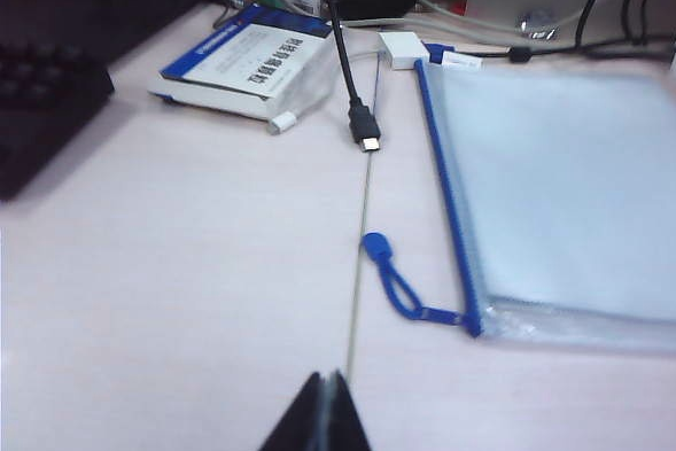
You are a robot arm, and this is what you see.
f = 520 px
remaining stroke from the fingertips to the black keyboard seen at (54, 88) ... 265 mm.
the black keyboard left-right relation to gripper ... Left.
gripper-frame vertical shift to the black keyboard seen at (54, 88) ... 34 mm down.
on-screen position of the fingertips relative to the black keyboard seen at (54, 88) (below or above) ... Below.
